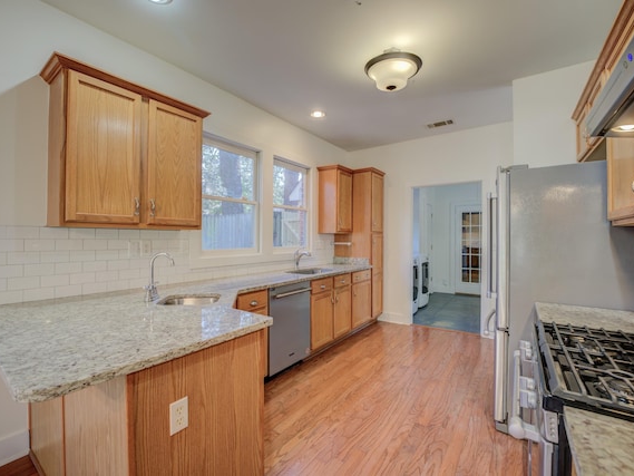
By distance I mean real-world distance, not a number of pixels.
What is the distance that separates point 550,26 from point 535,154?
3.31 ft

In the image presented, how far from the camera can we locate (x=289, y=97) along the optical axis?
313cm

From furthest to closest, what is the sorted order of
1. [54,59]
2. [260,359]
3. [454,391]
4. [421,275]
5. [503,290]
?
[421,275]
[454,391]
[503,290]
[54,59]
[260,359]

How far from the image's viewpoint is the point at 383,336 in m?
4.08

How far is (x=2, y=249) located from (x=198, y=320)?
4.46 ft

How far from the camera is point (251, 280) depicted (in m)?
2.83

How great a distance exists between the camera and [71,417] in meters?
1.22

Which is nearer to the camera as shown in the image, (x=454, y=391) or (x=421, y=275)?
(x=454, y=391)

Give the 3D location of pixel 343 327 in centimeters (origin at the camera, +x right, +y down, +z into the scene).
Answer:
(32, 111, 372)

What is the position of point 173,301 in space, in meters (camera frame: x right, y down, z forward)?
(-1.04, 0.46, 2.13)

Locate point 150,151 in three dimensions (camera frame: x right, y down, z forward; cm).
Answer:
(-116, -61, 205)

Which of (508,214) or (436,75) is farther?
(436,75)

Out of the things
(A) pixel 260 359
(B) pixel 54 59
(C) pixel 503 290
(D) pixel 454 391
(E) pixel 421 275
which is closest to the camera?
(A) pixel 260 359

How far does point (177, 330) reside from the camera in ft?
3.98

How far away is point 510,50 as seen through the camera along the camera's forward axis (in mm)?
2383

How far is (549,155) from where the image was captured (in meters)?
2.69

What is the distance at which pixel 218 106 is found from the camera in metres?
2.92

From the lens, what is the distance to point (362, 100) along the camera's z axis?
3.24 meters

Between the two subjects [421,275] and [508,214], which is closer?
[508,214]

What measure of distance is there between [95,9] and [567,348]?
124 inches

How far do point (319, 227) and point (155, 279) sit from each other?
2.41 metres

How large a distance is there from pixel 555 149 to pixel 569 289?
145cm

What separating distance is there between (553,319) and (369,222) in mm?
2964
